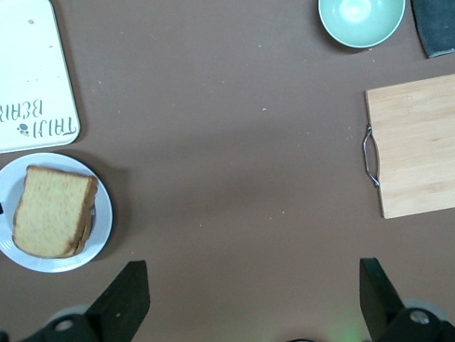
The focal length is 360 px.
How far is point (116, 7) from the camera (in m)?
0.61
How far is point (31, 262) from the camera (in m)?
0.67
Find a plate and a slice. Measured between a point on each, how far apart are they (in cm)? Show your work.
Plate: at (6, 188), depth: about 64.2 cm
Slice: at (51, 216), depth: about 60.4 cm
Difference in the image plane: about 11.3 cm
Depth difference = 64.2 - 60.4 = 3.8 cm
Straight-line distance = sqrt(difference in the image plane^2 + depth difference^2) = sqrt(11.3^2 + 3.8^2) = 11.9 cm
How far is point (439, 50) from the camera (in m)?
0.61
